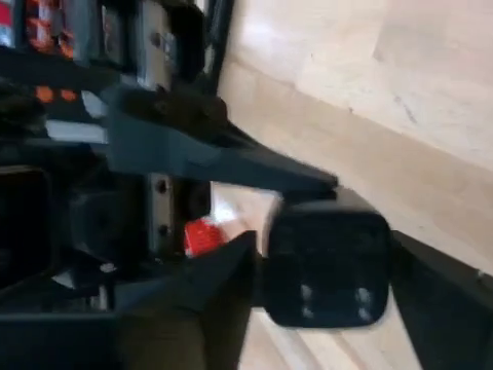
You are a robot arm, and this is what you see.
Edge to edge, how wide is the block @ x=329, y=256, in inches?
1.3 inches

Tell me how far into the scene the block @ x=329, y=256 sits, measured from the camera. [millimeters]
93 millimeters

